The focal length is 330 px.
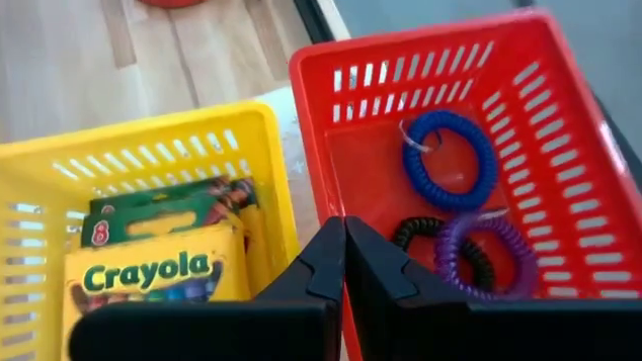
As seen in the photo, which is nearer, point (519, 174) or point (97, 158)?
point (97, 158)

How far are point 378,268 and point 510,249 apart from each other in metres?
0.202

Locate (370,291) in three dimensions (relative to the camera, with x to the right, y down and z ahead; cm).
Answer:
(1.1, 2.5, 7.5)

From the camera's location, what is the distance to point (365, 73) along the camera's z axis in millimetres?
198

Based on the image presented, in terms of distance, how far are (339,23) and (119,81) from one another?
24.2 cm

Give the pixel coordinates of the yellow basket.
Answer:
(57, 181)

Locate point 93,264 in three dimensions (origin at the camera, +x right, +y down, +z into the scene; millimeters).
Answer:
(-93, 34, 132)

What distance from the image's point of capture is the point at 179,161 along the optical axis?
0.146 metres

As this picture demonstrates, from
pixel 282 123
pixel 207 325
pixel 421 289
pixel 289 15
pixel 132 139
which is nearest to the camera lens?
pixel 207 325

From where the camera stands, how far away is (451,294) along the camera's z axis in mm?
61

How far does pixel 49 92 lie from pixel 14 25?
3.87 inches

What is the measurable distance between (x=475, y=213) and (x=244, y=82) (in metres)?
0.254

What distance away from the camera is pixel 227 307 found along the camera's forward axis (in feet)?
0.114

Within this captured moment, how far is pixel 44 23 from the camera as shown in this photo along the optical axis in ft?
1.183

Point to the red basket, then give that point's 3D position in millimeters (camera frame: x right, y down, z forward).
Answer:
[564, 110], at (138, -40, 186)

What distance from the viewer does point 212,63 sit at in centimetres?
35.0

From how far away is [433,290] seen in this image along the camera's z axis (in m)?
0.062

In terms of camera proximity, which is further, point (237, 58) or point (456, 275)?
point (237, 58)

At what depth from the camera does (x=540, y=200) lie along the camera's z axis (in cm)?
21.9
